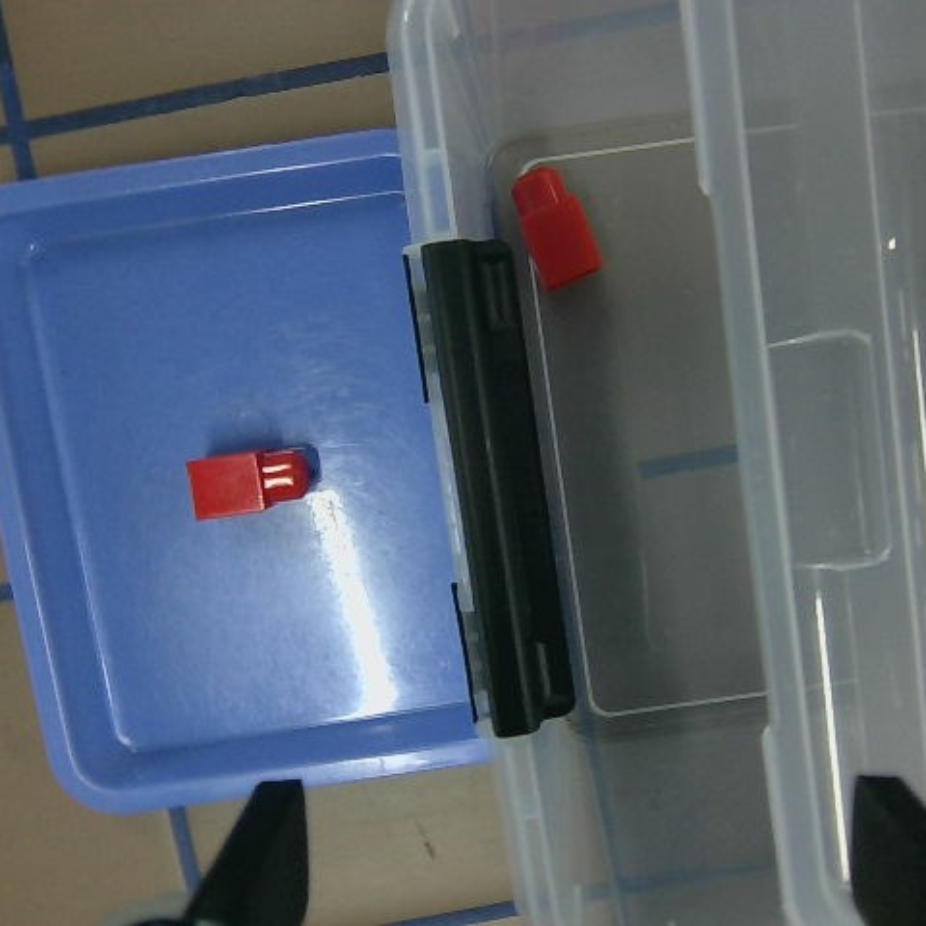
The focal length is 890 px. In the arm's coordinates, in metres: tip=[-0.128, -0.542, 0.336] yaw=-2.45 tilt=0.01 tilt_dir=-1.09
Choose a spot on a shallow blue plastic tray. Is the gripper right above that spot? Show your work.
Shallow blue plastic tray: at (168, 313)
Going straight down, the gripper lands at: (547, 581)
Offset right in the picture: about -0.197 m
Offset up in the picture: about 0.111 m
Picture right, in the arm's axes = (cos(yaw), sin(yaw)) = (cos(-2.45), sin(-2.45)) = (-0.770, -0.638)
Picture up, in the arm's axes = (-sin(yaw), cos(yaw)) = (0.638, -0.770)
Move = offset right * picture right + offset up * picture up = -0.197 * (-0.770, -0.638) + 0.111 * (0.638, -0.770) = (0.223, 0.040) m
New position = tip + move = (-0.128, -0.542) + (0.223, 0.040) = (0.095, -0.502) m
Length of the move = sqrt(0.223^2 + 0.040^2) = 0.227 m
Lined up (within 0.02 m)? 0.227 >= 0.02, so no
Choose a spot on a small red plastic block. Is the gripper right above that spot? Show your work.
Small red plastic block: at (558, 236)
Going straight down, the gripper lands at: (547, 581)
Offset right in the picture: about 0.012 m
Offset up in the picture: about 0.143 m
Picture right, in the arm's axes = (cos(yaw), sin(yaw)) = (cos(-2.45), sin(-2.45)) = (-0.770, -0.638)
Picture up, in the arm's axes = (-sin(yaw), cos(yaw)) = (0.638, -0.770)
Move = offset right * picture right + offset up * picture up = 0.012 * (-0.770, -0.638) + 0.143 * (0.638, -0.770) = (0.082, -0.118) m
New position = tip + move = (-0.128, -0.542) + (0.082, -0.118) = (-0.046, -0.660) m
Length of the move = sqrt(0.082^2 + (-0.118)^2) = 0.144 m
Lined up (within 0.02 m)? 0.144 >= 0.02, so no
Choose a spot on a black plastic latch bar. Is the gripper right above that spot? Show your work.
Black plastic latch bar: at (467, 274)
Going straight down, the gripper lands at: (547, 581)
Offset right in the picture: about -0.027 m
Offset up in the picture: about 0.109 m
Picture right, in the arm's axes = (cos(yaw), sin(yaw)) = (cos(-2.45), sin(-2.45)) = (-0.770, -0.638)
Picture up, in the arm's axes = (-sin(yaw), cos(yaw)) = (0.638, -0.770)
Move = offset right * picture right + offset up * picture up = -0.027 * (-0.770, -0.638) + 0.109 * (0.638, -0.770) = (0.090, -0.067) m
New position = tip + move = (-0.128, -0.542) + (0.090, -0.067) = (-0.038, -0.609) m
Length of the move = sqrt(0.090^2 + (-0.067)^2) = 0.112 m
Lined up (within 0.02 m)? 0.112 >= 0.02, so no
